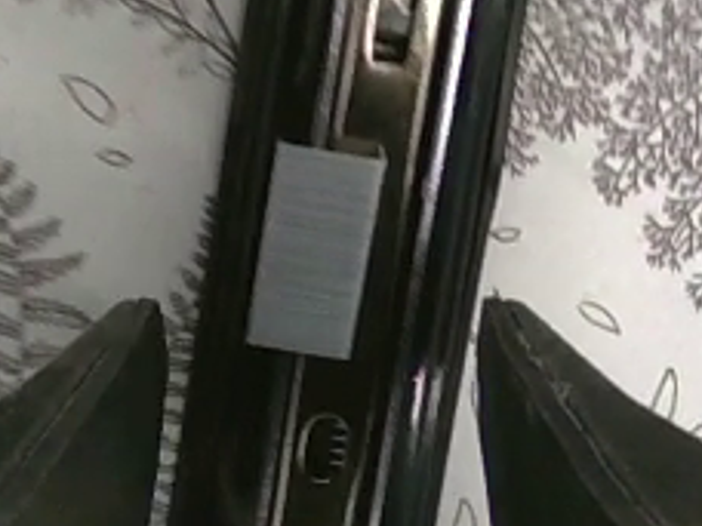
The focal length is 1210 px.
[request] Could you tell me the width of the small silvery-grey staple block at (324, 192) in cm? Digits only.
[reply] 1.3
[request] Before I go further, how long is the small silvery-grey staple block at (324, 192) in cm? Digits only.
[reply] 2.5
